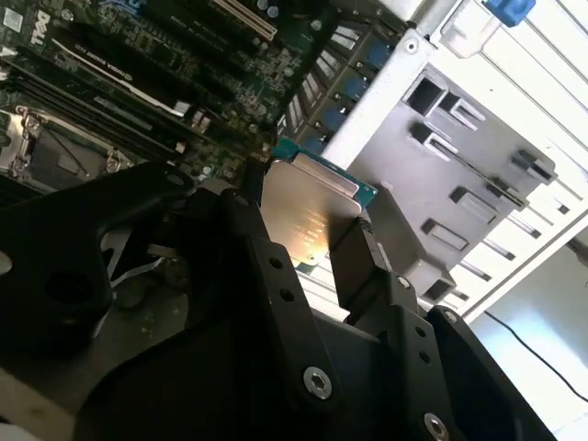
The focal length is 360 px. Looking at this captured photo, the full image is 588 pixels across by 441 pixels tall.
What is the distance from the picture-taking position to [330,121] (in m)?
0.21

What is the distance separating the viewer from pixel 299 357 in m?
0.06

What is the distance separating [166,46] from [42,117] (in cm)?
12.9

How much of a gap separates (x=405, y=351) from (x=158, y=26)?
0.30 meters

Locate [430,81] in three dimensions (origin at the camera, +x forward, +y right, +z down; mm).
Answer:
(301, 114, -116)

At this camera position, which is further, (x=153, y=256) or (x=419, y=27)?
(x=419, y=27)

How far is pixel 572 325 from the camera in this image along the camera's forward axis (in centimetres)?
55.2

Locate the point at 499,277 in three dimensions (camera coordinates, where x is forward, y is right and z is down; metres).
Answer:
(0.473, 0.270, 0.076)

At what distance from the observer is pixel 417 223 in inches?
16.24

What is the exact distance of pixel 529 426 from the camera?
8.2 cm

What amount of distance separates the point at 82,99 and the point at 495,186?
1.328 feet

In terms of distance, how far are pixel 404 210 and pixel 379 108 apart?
244mm

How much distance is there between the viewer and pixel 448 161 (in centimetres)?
35.0

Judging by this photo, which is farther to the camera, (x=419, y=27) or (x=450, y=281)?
(x=450, y=281)

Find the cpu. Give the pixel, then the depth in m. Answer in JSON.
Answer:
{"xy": [309, 213], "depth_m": 0.147}

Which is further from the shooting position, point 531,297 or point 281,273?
point 531,297

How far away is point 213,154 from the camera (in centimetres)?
34.3

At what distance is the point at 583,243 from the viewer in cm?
52.5
